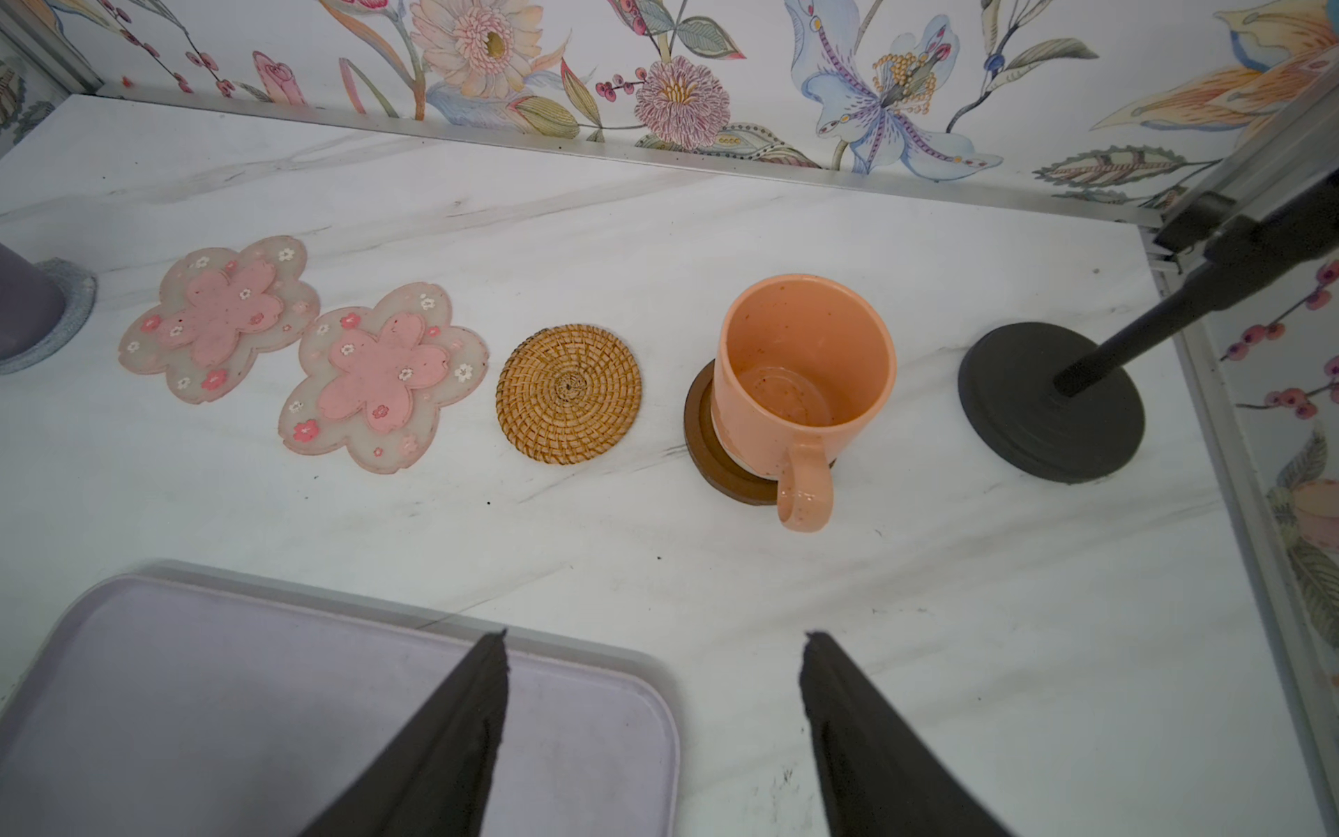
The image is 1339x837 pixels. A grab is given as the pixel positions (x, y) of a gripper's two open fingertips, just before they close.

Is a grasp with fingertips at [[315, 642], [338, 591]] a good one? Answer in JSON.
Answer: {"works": true}

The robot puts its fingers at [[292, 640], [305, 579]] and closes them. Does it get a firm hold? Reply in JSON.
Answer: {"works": true}

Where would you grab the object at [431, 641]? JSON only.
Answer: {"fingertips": [[330, 645], [350, 594]]}

